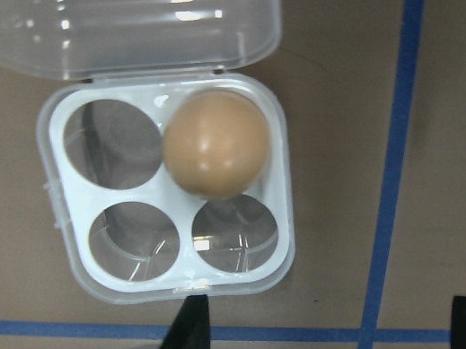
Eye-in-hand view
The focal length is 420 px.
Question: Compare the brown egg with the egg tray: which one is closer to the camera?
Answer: The brown egg.

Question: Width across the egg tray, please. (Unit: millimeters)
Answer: 123 mm.

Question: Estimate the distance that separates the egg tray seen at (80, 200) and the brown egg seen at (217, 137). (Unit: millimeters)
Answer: 79 mm.

